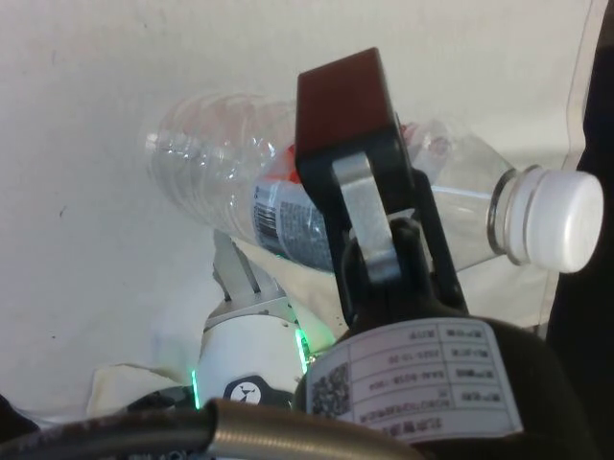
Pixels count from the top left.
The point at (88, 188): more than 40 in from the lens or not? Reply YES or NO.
NO
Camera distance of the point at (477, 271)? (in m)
About 0.822 m from the camera.
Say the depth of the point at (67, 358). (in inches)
I'd estimate 30.5 in.
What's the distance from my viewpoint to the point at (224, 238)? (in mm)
It's about 682 mm away.
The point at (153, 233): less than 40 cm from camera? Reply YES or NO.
NO
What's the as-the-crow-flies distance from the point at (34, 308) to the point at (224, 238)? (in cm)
The distance is about 24.3 cm.
